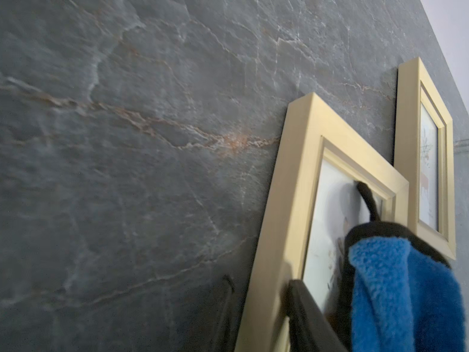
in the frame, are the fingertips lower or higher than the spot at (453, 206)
lower

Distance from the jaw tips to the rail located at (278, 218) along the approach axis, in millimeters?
22

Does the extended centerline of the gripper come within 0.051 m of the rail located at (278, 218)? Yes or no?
yes

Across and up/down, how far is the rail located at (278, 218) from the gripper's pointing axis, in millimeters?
14 to the right and 23 up

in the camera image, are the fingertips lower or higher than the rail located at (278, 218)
lower

